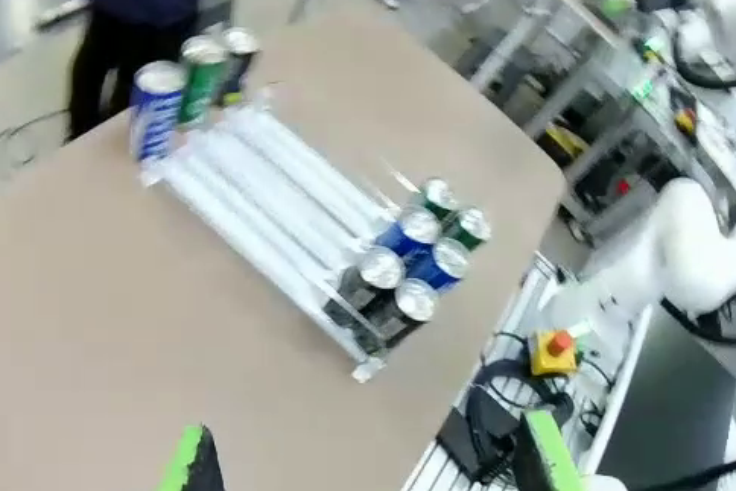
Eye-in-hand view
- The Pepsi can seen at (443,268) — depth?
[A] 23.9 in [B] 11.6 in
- A
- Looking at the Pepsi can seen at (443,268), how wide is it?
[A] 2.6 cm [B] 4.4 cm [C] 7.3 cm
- B
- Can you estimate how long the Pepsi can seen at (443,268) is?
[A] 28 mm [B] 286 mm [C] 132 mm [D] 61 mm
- D
